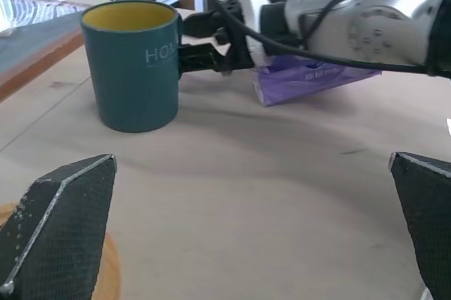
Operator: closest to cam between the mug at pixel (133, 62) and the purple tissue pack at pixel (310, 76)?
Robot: the mug
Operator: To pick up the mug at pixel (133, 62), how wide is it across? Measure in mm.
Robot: 72 millimetres
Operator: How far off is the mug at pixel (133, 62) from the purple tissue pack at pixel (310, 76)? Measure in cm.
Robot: 16.5 centimetres
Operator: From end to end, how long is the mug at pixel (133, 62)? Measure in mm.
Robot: 119 millimetres
